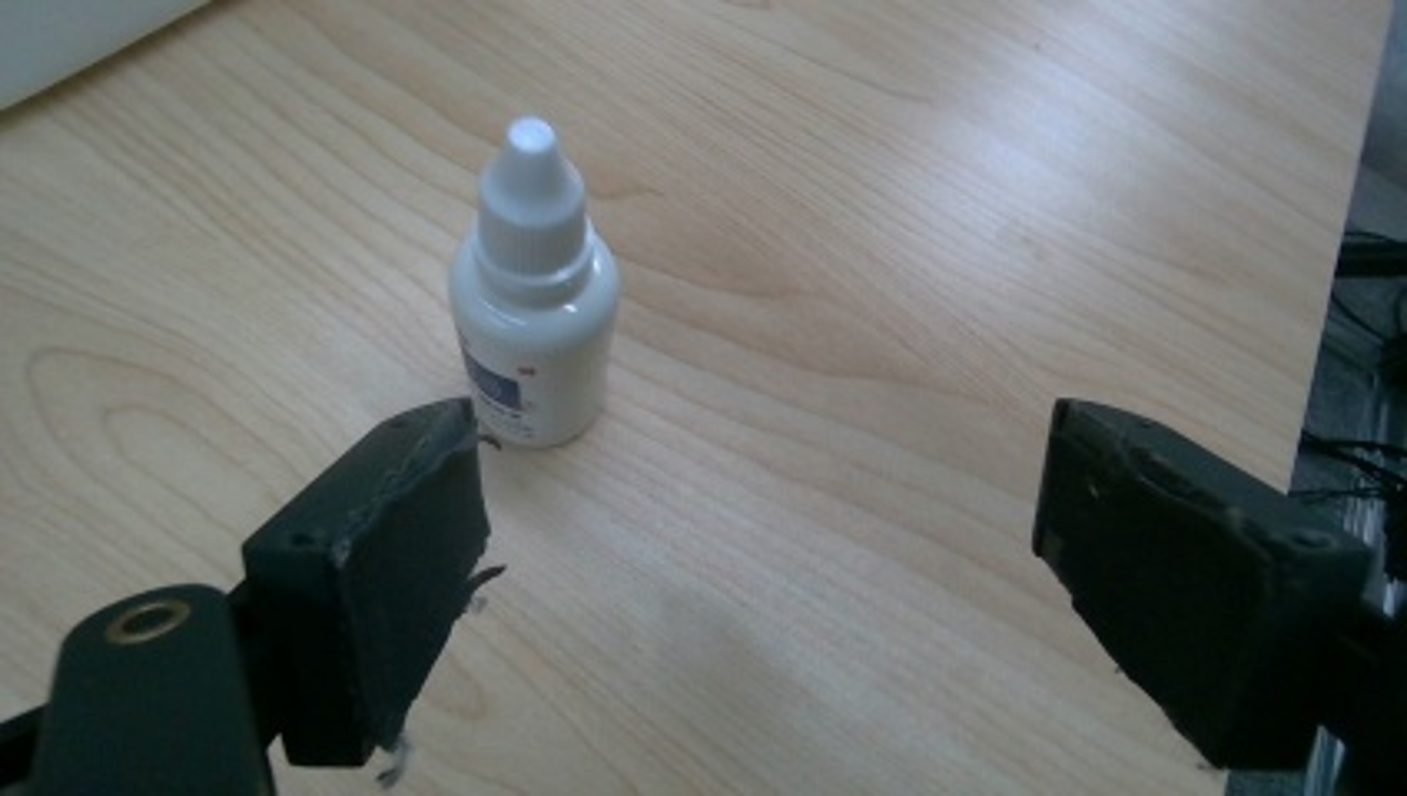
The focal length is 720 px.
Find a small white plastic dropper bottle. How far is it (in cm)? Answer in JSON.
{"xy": [532, 290], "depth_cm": 11.8}
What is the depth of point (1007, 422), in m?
0.194
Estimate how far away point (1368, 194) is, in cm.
124.4
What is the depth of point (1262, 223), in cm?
24.9
